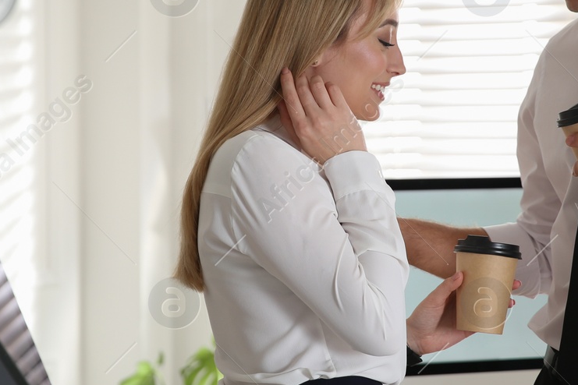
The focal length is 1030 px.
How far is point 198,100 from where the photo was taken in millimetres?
4107

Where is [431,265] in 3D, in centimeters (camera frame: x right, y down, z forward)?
(29, 15, 207)

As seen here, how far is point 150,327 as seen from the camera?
4202 mm

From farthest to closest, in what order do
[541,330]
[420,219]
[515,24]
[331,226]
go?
[515,24] → [420,219] → [541,330] → [331,226]

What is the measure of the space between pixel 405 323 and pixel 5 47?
295 cm

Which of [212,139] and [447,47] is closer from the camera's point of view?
[212,139]

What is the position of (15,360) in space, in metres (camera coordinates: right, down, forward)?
(-0.49, 0.30, 1.88)

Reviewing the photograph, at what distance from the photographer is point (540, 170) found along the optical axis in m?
1.97

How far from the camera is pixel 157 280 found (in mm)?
4161

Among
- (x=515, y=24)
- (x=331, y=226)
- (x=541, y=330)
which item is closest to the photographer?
(x=331, y=226)

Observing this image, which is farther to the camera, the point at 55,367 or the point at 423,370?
the point at 55,367

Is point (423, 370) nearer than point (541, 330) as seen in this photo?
No

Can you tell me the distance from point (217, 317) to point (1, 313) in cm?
65

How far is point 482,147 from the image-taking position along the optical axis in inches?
146

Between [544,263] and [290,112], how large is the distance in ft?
2.51

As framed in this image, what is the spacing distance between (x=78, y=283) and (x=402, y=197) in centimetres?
219

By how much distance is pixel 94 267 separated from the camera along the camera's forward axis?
4260 mm

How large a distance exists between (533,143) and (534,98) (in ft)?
0.31

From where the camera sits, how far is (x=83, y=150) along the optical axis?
4.27 meters

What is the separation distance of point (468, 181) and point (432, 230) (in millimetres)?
423

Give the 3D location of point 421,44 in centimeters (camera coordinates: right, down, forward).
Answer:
(49, -54, 377)

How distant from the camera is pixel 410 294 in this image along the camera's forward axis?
2390mm

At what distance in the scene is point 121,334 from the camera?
4.22 metres
